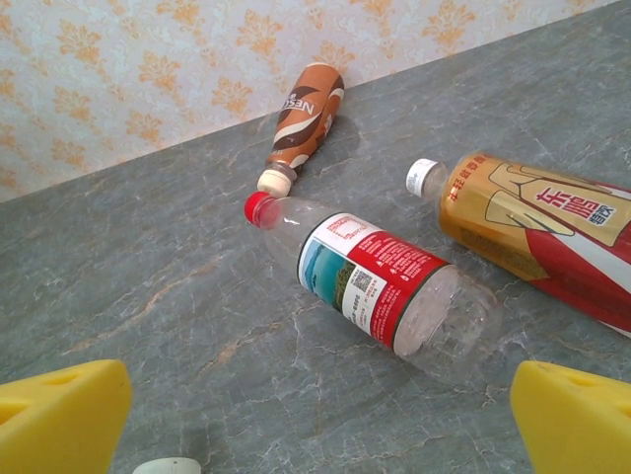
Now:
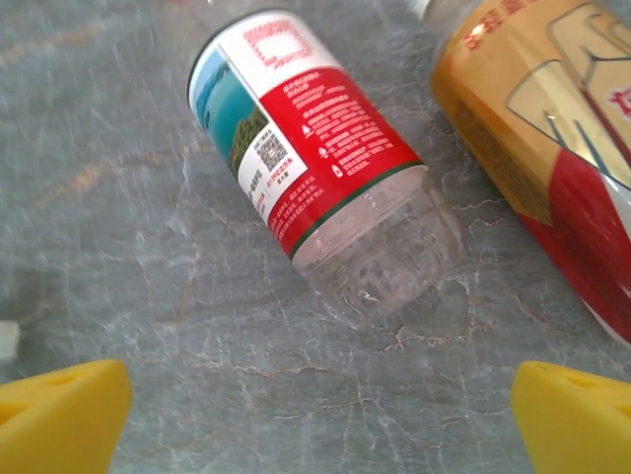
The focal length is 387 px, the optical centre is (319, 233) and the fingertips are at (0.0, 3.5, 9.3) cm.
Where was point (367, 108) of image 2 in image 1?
[408, 245]
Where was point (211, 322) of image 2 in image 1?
[344, 426]
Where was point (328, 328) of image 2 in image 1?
[433, 403]
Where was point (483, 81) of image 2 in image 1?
[468, 212]
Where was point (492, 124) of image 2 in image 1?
[483, 232]
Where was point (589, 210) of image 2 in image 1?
[559, 255]
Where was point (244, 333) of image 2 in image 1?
[371, 427]
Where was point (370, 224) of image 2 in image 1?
[434, 302]
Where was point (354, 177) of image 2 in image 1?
[415, 278]
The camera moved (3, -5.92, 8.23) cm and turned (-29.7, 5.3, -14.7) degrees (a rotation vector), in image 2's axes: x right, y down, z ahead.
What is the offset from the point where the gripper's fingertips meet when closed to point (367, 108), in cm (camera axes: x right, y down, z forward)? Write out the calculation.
Same point in image 1: (408, 245)
Lens distortion: small
With the camera's turn undone = (408, 245) rotated by (29.7, -5.3, 14.7) degrees = (400, 53)
Shift in y = 53 - 108 = -55 px
Pixels from centre = 53 - 233 = -180 px
Depth = (focal length * move down - pixels from centre * move ahead) / shift = (387 * (-5.92) - (-180) * 8.23) / (-55) = (-2291.04 - (-1481.4)) / (-55) = -809.64 / (-55) = 14.7 cm
Right of the camera = (x - centre x) * depth / focal length = (367 - 319) * 14.7 / 387 = 1.8 cm
Down from the camera = (y - centre y) * depth / focal length = (108 - 233) * 14.7 / 387 = -4.7 cm
From the fingertips = (right, down, depth) - fingertips = (1.8, -4.7, 14.7) - (0.0, 3.5, 9.3) = (1.8, -8.2, 5.4) cm
Is that point where the fingertips would close? no
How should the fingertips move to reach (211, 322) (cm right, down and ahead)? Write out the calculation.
Same point in image 1: (344, 426)
Lens distortion: small
With the camera's turn undone = (344, 426) rotated by (29.7, -5.3, 14.7) degrees = (287, 209)
Shift in y = 209 - 322 = -113 px
Pixels from centre = 209 - 233 = -24 px
Depth = (focal length * move down - pixels from centre * move ahead) / shift = (387 * (-5.92) - (-24) * 8.23) / (-113) = (-2291.04 - (-197.52)) / (-113) = -2093.52 / (-113) = 18.5 cm
Right of the camera = (x - centre x) * depth / focal length = (211 - 319) * 18.5 / 387 = -5.2 cm
Down from the camera = (y - centre y) * depth / focal length = (322 - 233) * 18.5 / 387 = 4.3 cm
From the fingertips = (right, down, depth) - fingertips = (-5.2, 4.3, 18.5) - (0.0, 3.5, 9.3) = (-5.2, 0.8, 9.2) cm
Is that point where the fingertips would close? no
